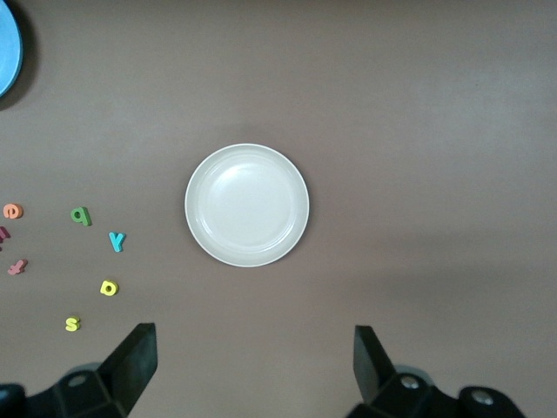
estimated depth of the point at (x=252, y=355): 59.8 cm
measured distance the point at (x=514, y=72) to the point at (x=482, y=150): 12.9 cm
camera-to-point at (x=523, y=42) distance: 52.4 cm
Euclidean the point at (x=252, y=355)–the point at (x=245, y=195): 28.6 cm
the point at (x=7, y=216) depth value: 56.2 cm
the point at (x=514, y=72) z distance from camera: 53.0 cm
